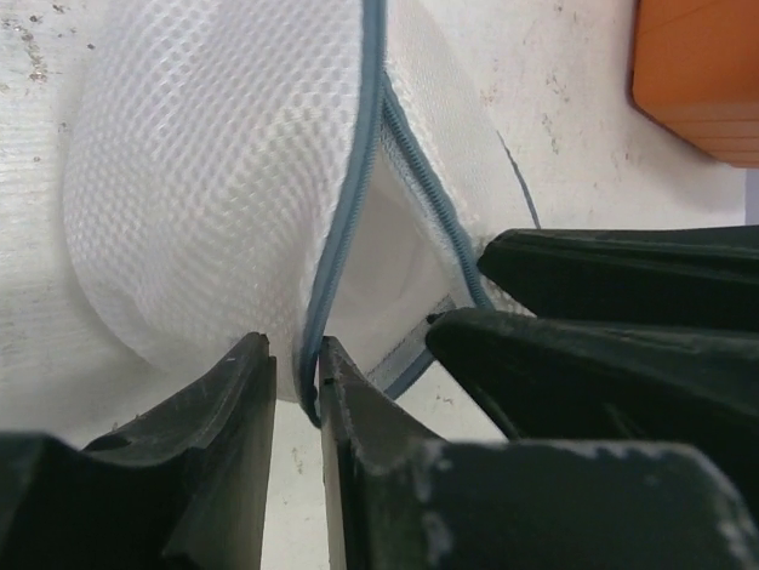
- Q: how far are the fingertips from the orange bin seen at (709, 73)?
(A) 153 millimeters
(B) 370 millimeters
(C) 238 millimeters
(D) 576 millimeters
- (B) 370 millimeters
